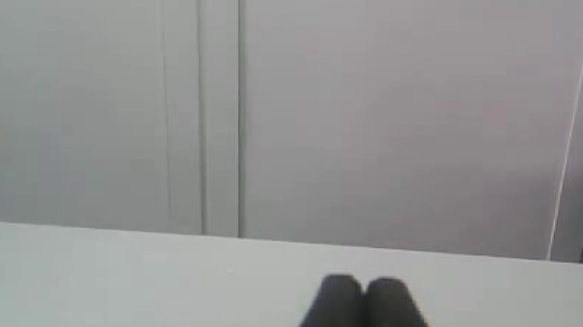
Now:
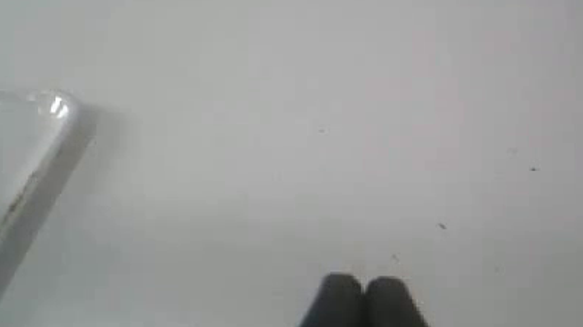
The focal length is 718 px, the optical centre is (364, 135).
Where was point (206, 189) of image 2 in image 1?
out of view
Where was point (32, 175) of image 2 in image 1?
out of view
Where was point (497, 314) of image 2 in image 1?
out of view
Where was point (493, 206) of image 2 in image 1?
out of view
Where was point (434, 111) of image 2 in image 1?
out of view
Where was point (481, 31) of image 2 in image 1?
out of view
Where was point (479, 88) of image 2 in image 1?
out of view
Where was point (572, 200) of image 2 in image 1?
out of view
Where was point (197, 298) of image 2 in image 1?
out of view
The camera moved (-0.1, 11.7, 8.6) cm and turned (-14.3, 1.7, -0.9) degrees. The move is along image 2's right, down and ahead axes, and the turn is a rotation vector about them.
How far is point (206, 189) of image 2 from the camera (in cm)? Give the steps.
In image 1: out of view, so can't triangulate
Estimated depth ≈ 38.8 cm
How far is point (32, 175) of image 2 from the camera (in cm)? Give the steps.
In image 1: out of view, so can't triangulate
Estimated depth ≈ 38.6 cm
